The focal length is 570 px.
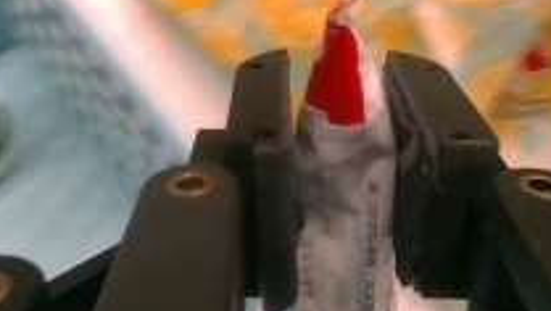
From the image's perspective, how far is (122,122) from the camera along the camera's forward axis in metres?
0.21

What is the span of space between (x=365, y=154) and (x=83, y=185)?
0.615 feet

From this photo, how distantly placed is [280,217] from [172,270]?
1.02 inches

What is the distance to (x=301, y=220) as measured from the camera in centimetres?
9.7

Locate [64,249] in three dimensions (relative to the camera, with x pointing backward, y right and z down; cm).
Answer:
(-24.1, -8.7, 3.9)

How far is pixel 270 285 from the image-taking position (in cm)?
9.0

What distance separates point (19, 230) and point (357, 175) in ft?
0.62

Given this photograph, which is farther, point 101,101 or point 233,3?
point 233,3

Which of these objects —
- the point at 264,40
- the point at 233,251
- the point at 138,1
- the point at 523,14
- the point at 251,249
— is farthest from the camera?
the point at 138,1

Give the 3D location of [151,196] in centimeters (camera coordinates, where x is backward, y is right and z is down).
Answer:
(-7.9, -1.7, 0.6)

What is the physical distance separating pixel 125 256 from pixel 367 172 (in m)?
0.04

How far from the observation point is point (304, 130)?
99 mm

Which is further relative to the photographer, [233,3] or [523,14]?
[233,3]

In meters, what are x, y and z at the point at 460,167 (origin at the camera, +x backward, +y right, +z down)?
(-0.085, 0.028, 0.002)

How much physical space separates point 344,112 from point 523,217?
0.115 ft

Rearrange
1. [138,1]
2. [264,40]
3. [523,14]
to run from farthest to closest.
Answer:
[138,1] > [264,40] > [523,14]

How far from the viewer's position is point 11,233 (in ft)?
0.79

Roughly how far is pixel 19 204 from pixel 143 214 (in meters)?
0.19

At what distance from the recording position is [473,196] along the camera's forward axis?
0.284 ft

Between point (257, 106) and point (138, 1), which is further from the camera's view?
point (138, 1)

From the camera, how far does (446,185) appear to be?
0.281 ft

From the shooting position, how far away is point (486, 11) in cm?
21.6

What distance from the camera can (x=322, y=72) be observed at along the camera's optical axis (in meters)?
0.10
